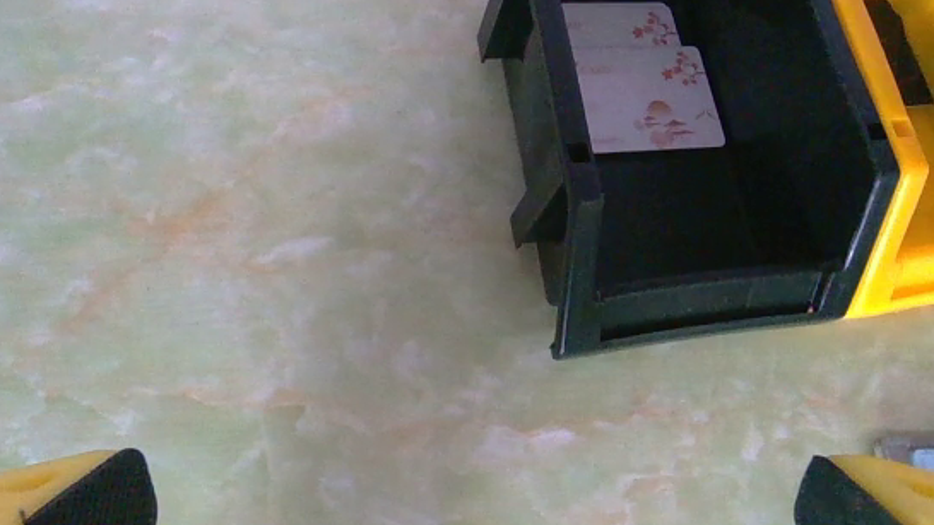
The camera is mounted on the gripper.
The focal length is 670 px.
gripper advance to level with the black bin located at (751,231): 19.5 cm
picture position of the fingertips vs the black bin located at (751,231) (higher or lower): lower
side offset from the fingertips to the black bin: 12.1 cm to the right
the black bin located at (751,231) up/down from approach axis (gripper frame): 7.1 cm down
